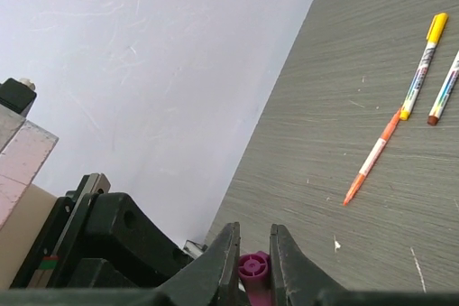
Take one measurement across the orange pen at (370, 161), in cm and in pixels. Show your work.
Real size ~ 12.9 cm
Edges: (344, 205), (401, 110)
Apparent size = sqrt((401 - 344)**2 + (205 - 110)**2) = 111 px
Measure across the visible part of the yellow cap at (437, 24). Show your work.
Real size ~ 3.5 cm
Edges: (431, 42), (442, 13)
Apparent size = sqrt((442 - 431)**2 + (42 - 13)**2) = 31 px
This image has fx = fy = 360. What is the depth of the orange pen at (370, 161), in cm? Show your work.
Depth = focal length * real size / apparent size = 360 * 12.9 / 111 = 41.8 cm
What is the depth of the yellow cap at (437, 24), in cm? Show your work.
Depth = focal length * real size / apparent size = 360 * 3.5 / 31 = 40.6 cm
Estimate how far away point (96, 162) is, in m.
0.63
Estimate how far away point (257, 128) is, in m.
0.65
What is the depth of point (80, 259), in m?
0.14
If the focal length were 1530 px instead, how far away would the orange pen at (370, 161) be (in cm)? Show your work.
Depth = focal length * real size / apparent size = 1530 * 12.9 / 111 = 177.8 cm
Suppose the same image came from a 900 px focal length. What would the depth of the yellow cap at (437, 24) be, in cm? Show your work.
Depth = focal length * real size / apparent size = 900 * 3.5 / 31 = 101.6 cm
